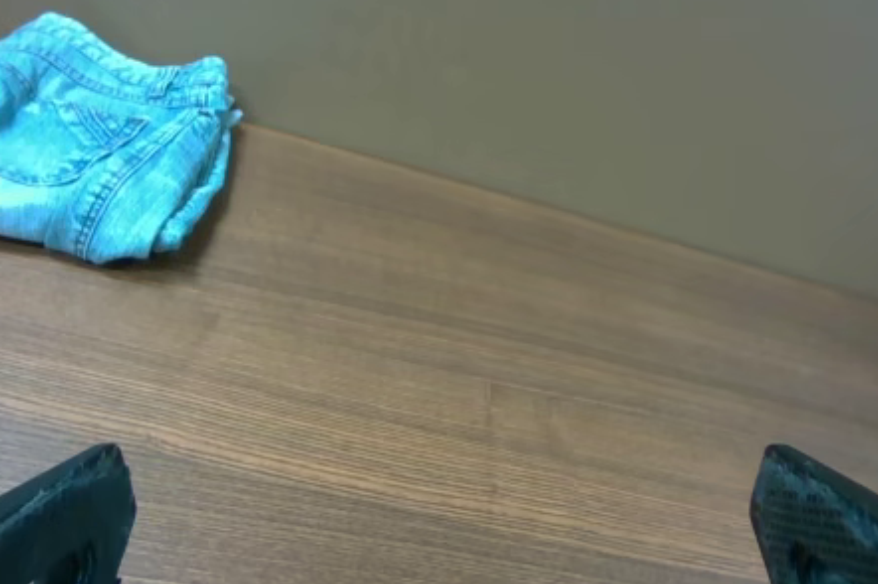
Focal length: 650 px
In the approach direction, what's the distance between the fingertips and the blue garment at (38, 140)? Report lengths in centimetres. No need to be exact. 34 cm more.
Estimate the left/right move needed to align the gripper with the blue garment. Report lengths in centimetres. No need to be exact. 27 cm to the left.
